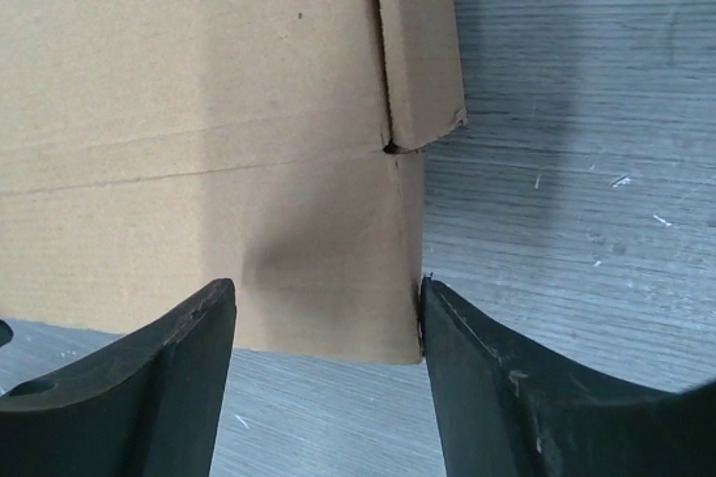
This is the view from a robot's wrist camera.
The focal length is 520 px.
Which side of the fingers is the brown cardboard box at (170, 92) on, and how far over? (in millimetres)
46 millimeters left.

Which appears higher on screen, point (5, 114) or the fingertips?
Point (5, 114).

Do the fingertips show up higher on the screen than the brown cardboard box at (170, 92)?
No.

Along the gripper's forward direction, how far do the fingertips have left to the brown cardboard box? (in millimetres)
46 millimeters.

